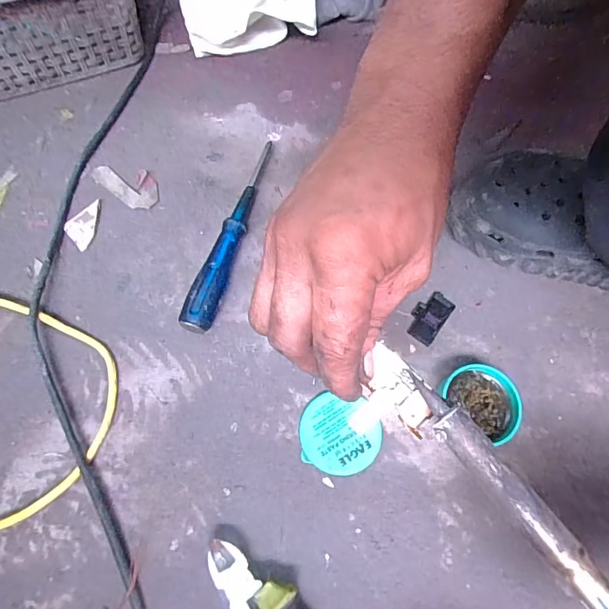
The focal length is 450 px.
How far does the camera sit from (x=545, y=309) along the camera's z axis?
40.0 centimetres

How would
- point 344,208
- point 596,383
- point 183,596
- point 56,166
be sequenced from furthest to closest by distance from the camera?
point 56,166 → point 596,383 → point 183,596 → point 344,208

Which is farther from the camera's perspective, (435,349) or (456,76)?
(435,349)

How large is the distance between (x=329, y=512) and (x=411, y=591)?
7.6cm

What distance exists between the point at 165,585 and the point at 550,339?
362 mm

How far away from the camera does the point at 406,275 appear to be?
0.655 ft

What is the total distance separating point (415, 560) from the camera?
0.326m

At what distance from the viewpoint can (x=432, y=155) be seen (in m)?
0.190

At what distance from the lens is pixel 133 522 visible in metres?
0.329

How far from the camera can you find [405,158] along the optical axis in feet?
0.609

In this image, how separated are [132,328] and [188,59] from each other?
0.990 ft

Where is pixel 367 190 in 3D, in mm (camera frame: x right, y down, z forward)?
(25, -45, 179)

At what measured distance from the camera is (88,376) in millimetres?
364

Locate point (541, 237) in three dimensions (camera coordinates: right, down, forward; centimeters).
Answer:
(19.5, -5.6, 36.9)

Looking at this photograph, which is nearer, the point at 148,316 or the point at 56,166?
the point at 148,316

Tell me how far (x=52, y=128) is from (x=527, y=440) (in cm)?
52.2

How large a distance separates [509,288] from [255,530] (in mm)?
295

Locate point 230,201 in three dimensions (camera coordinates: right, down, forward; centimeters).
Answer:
(-6.9, -9.6, 41.8)

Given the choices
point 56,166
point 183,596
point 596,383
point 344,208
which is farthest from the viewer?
point 56,166

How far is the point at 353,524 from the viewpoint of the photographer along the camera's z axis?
0.334m

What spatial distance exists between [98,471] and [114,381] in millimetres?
68

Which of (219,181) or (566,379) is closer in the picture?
(566,379)

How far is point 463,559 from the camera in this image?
0.328 metres
